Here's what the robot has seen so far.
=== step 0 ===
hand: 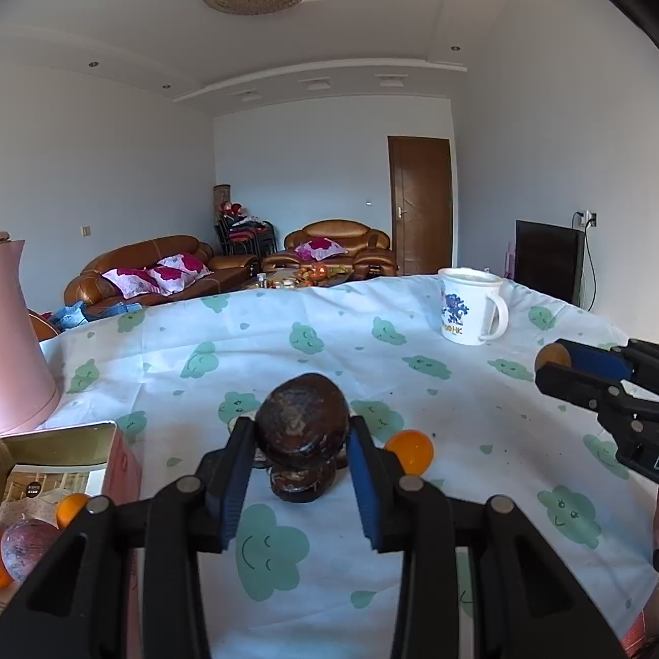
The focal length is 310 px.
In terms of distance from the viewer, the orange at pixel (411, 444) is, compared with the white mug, closer.
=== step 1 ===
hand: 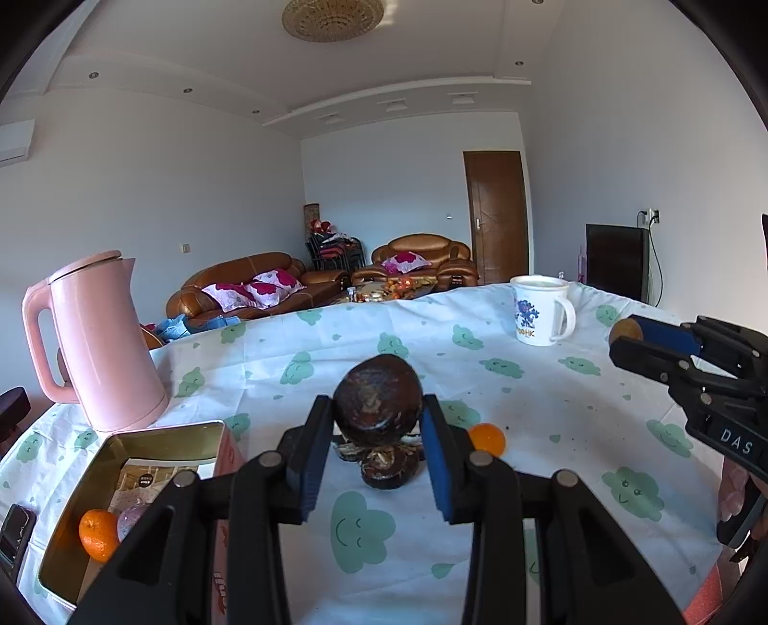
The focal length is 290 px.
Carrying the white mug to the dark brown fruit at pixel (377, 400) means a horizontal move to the left in the frame.
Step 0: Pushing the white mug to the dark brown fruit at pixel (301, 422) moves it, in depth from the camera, closer
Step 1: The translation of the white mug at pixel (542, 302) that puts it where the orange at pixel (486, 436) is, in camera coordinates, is 15.8 centimeters to the left, 12.2 centimeters down and 17.4 centimeters back.
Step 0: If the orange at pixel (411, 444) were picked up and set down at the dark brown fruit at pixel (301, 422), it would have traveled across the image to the left.
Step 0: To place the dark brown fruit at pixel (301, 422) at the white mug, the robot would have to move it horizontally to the right in the image.
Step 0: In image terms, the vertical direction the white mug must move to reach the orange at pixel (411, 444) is down.
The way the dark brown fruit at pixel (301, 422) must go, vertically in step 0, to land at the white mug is up.
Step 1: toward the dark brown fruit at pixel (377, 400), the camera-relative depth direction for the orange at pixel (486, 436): closer
